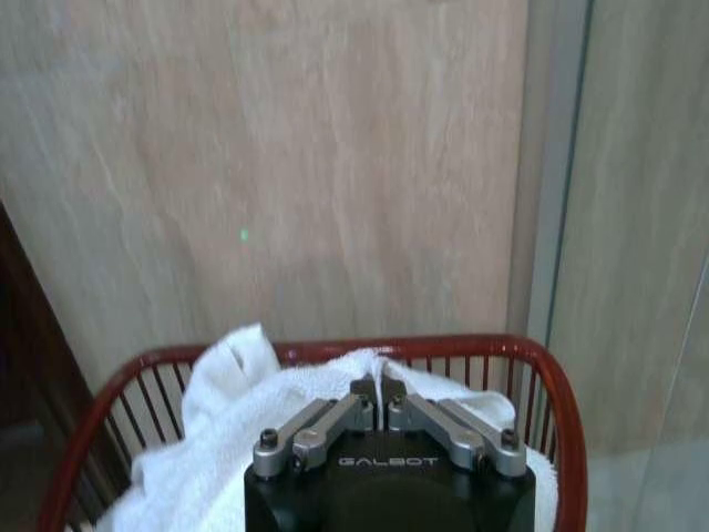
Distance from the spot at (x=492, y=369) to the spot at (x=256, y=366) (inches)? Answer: 8
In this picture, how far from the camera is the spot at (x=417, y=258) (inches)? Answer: 15
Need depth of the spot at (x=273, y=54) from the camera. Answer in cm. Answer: 30
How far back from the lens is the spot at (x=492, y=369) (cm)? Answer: 32
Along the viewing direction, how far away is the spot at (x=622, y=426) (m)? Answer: 0.49
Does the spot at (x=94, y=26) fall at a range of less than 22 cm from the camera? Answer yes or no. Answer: No.
